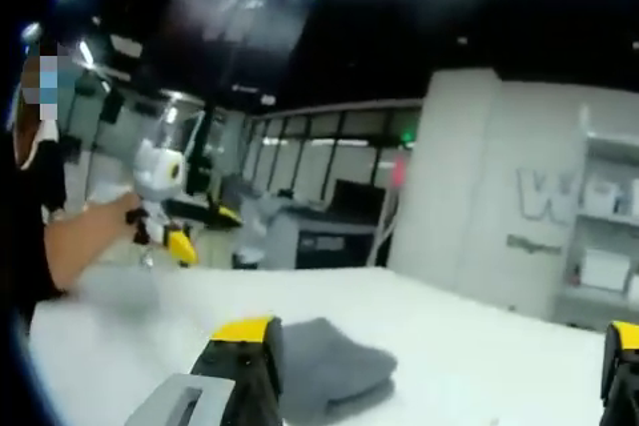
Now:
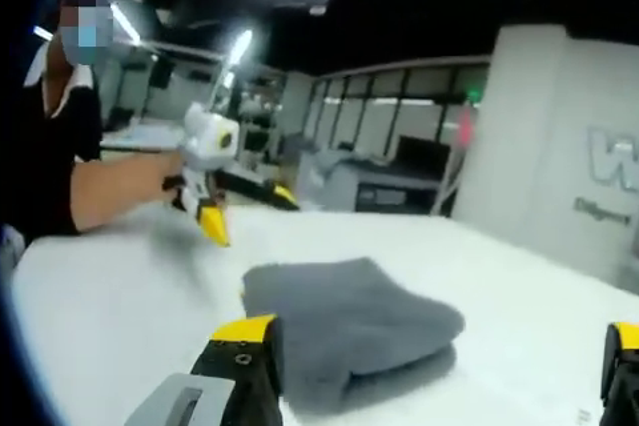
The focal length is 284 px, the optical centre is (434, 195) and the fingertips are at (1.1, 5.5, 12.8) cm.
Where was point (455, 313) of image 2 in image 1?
[390, 354]
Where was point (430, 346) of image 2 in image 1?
[374, 378]
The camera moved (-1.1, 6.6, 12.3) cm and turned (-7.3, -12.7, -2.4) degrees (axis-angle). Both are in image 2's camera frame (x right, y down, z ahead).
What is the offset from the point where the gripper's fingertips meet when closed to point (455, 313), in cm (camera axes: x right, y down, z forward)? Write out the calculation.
Same point in image 1: (390, 354)
Lens distortion: too large to triangulate
Estimated depth: about 26.3 cm
Right of the camera: about 2.1 cm
Down from the camera: about 11.7 cm
Offset = (right, down, depth) - fingertips = (2.1, 11.7, 26.3) - (1.1, 5.5, 12.8) = (1.0, 6.2, 13.5) cm
If I closed now, would that point be between the fingertips? no
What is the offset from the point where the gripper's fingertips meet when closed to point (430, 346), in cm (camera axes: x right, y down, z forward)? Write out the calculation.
Same point in image 1: (374, 378)
Lens distortion: too large to triangulate
Estimated depth: about 22.1 cm
Right of the camera: about -0.4 cm
Down from the camera: about 13.1 cm
Offset = (right, down, depth) - fingertips = (-0.4, 13.1, 22.1) - (1.1, 5.5, 12.8) = (-1.5, 7.6, 9.3) cm
If I closed now, would that point be between the fingertips? no
